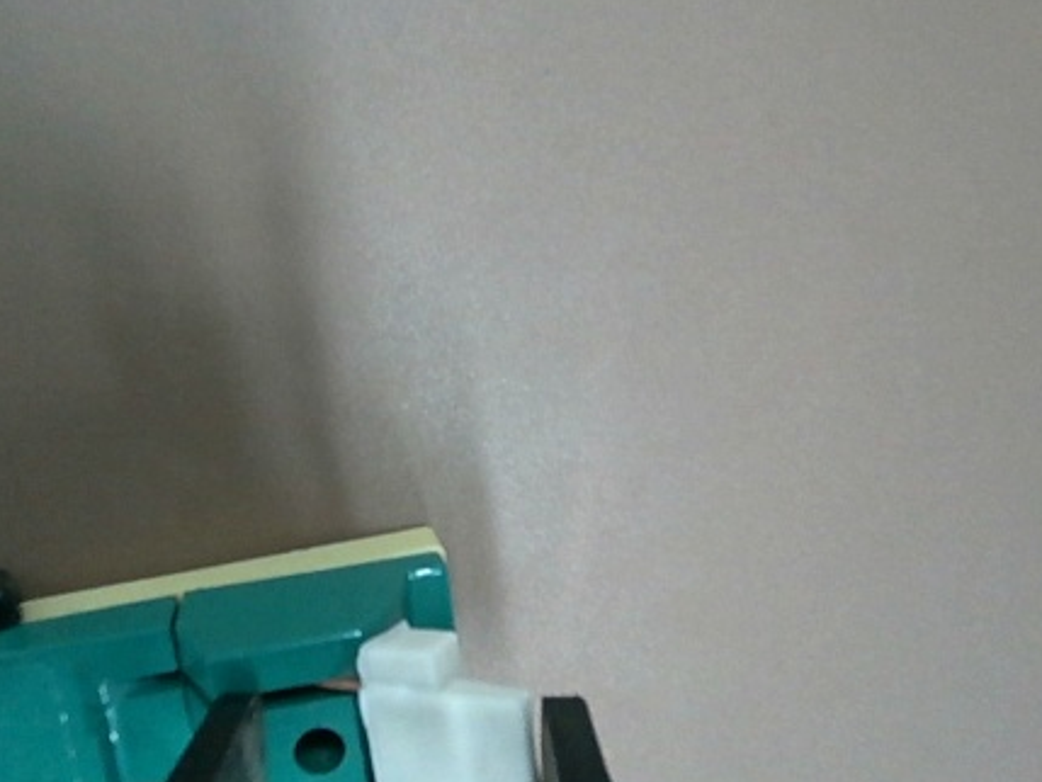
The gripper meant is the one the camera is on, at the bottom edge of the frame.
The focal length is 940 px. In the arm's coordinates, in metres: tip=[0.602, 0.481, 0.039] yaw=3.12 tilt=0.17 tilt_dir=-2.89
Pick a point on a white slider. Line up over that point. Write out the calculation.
White slider: at (448, 773)
Where the gripper would land: (391, 763)
Error right in the image ≈ 0.009 m
Error up in the image ≈ 0.001 m
Image right, in the arm's axes = (cos(yaw), sin(yaw)) = (cos(3.12), sin(3.12)) = (-1.000, 0.022)
Image up, in the arm's axes = (-sin(yaw), cos(yaw)) = (-0.022, -1.000)
Move = error right × image right + error up × image up = 0.009 × (-1.000, 0.022) + 0.001 × (-0.022, -1.000) = (-0.009, -0.001) m
Target = tip + move = (0.602, 0.481) + (-0.009, -0.001) = (0.593, 0.480) m
Length of the move = √((-0.009)² + (-0.001)²) = 0.009 m
Lined up to begin with (within 0.02 m)? 0.009 < 0.02, so yes
